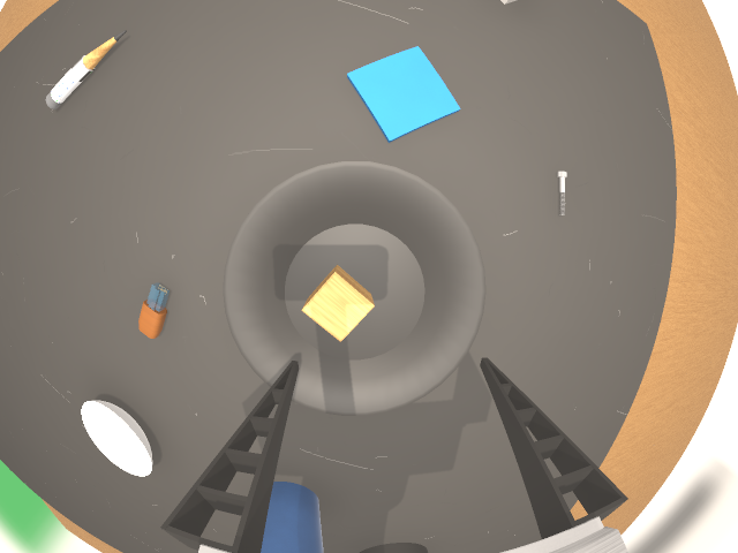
how do i move the hand so it points straight at the tile located at (403, 92), left/right and up/down
8 mm to the right and 144 mm up
State the lateral offset of the bowl located at (118, 437) with respect to the gripper tips.
259 mm to the left
the depth at the cup?
156 mm
Tell me the horizontal and vertical moves to align the end effector with the plate located at (379, 254).
6 mm to the left and 50 mm up
Tool tip moves 40 mm along its heading. Still short of the tile located at (403, 92) afterwards? (Y/N)
Y
Does aligning the hand with the bolt involve moving right? (Y/N)
Y
